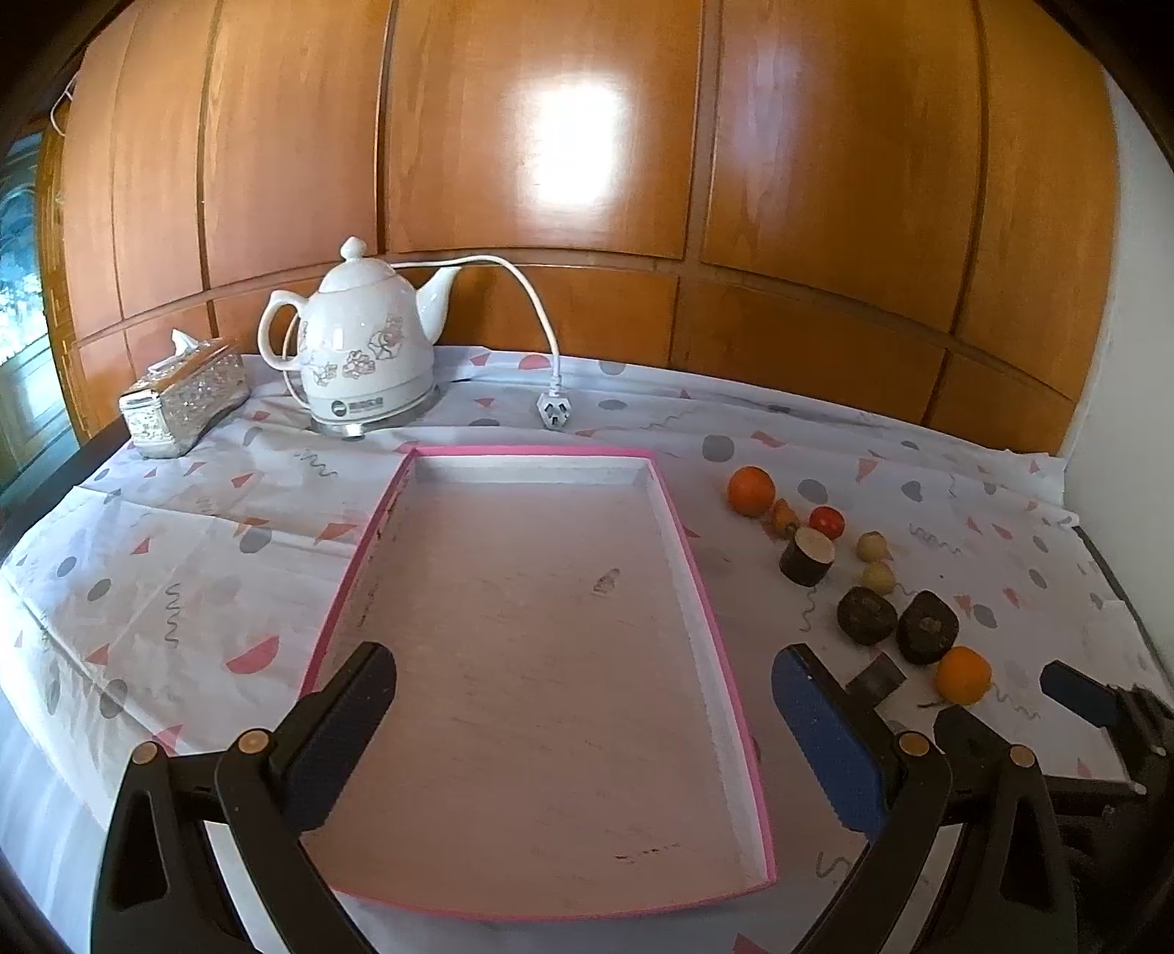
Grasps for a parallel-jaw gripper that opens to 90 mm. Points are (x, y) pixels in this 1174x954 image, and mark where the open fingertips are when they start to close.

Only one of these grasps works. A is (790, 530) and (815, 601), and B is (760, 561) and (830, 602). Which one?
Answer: A

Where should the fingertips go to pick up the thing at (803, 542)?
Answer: [[772, 545], [839, 580]]

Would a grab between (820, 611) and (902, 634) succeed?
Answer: No

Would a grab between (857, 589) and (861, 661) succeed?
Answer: Yes

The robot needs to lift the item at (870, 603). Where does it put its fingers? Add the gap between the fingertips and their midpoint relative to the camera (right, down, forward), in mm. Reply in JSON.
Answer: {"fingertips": [[847, 582], [852, 663]], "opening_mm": 76, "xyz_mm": [173, 70, 250]}

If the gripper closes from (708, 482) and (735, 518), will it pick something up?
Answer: No

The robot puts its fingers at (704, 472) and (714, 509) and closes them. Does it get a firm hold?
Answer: No

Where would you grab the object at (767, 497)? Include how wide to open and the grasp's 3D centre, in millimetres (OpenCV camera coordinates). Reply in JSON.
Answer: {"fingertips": [[715, 484], [785, 506]], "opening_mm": 59, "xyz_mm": [133, -13, 340]}

